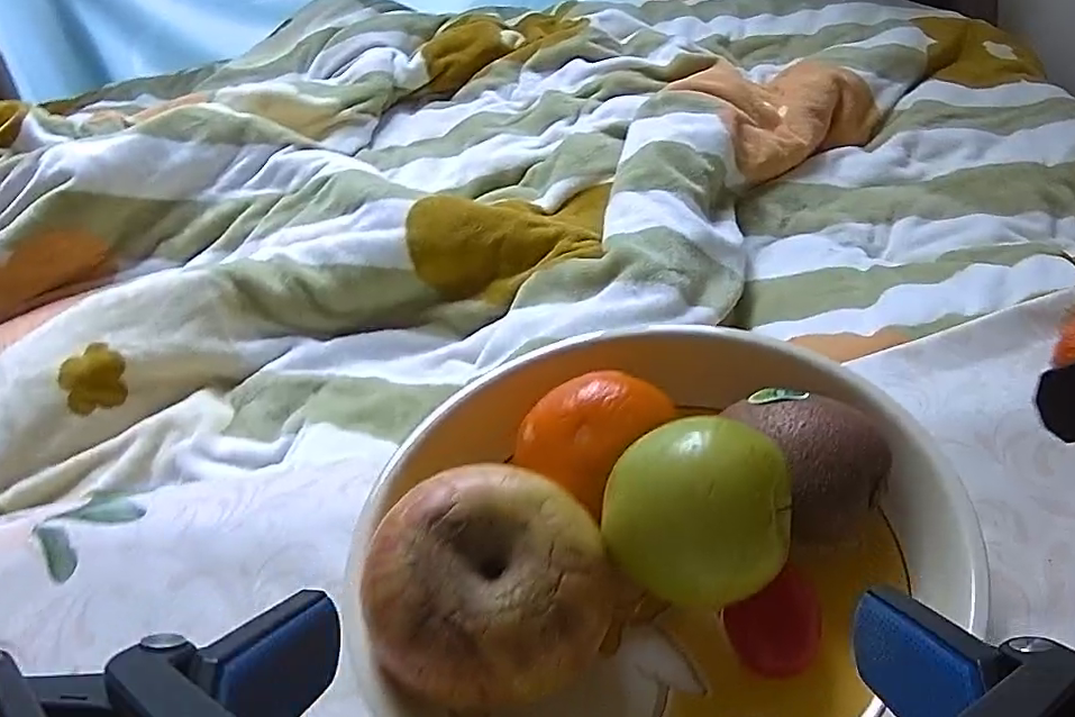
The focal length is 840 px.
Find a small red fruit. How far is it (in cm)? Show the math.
Location: (776, 620)
Edges: (740, 659), (818, 602)
Span in pixels = √((818 - 740)² + (659 - 602)²) = 97 px
Physical span ≈ 2.8 cm
Distance = focal length × physical span / span in pixels = 840 × 2.8 / 97 = 24.2 cm
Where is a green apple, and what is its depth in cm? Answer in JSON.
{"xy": [698, 511], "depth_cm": 21.4}
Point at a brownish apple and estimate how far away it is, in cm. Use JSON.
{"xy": [490, 584], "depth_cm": 21.1}
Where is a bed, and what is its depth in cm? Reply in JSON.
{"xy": [372, 208], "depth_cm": 67.7}
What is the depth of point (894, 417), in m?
0.269
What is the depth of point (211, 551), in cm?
29.6
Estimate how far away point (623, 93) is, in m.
0.857
